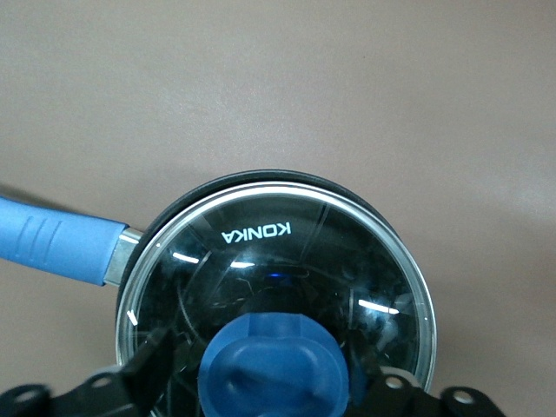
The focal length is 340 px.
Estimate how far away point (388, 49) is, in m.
0.25
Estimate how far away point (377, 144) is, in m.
0.26
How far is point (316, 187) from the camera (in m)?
0.17
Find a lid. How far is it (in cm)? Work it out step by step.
Pixel: (259, 247)
Edges: (118, 310), (419, 274)
Apparent size = sqrt((419 - 118)**2 + (310 - 274)**2) = 303 px
Actual size ~ 15.6 cm
Distance = focal length * actual size / apparent size = 340 * 15.6 / 303 = 17.5 cm
